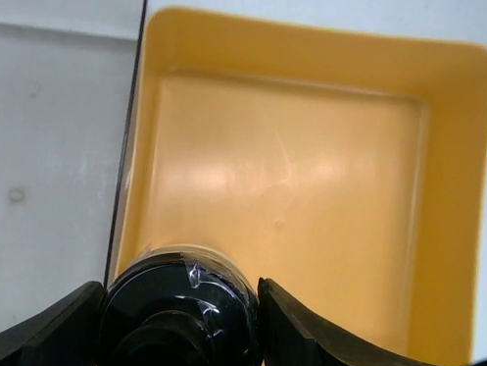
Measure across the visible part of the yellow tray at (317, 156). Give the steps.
Actual span ≈ 19.1 cm
Opposite edges: (130, 164), (479, 208)
Span in the image = √((479 - 130)² + (208 - 164)²) = 352 px
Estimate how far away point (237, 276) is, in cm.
13.1
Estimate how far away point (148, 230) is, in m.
0.25
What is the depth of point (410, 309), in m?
0.24
